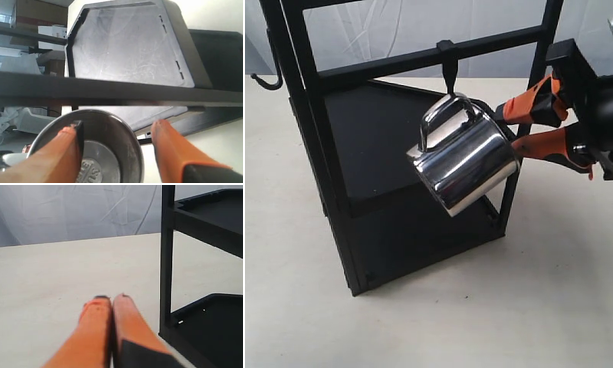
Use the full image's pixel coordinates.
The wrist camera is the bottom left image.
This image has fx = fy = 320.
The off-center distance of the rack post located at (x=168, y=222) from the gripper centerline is 6.3 centimeters to the right.
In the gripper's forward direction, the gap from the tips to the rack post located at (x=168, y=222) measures 22.8 centimeters.
